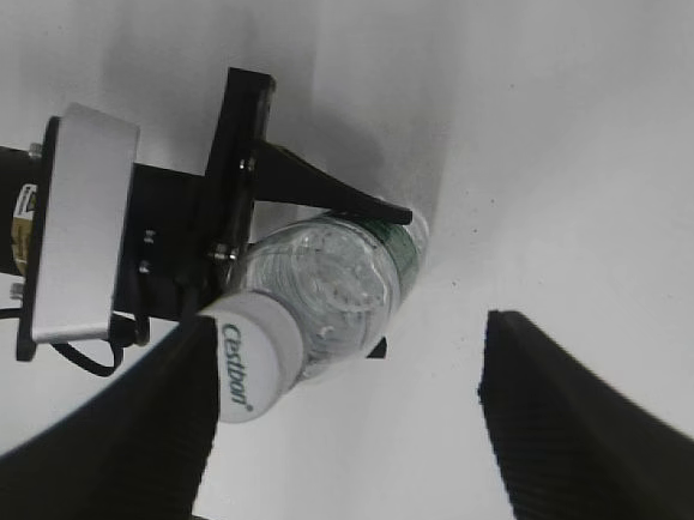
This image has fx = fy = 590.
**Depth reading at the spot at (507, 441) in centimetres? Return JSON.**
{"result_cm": 10.7}

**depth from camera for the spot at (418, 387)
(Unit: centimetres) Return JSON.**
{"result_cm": 32.6}

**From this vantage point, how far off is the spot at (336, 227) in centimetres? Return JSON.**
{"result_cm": 21.7}

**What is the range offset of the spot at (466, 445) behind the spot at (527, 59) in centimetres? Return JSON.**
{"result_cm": 5.9}

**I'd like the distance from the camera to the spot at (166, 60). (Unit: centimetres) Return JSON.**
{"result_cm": 32.3}

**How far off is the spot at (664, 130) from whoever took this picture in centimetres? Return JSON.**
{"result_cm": 25.7}

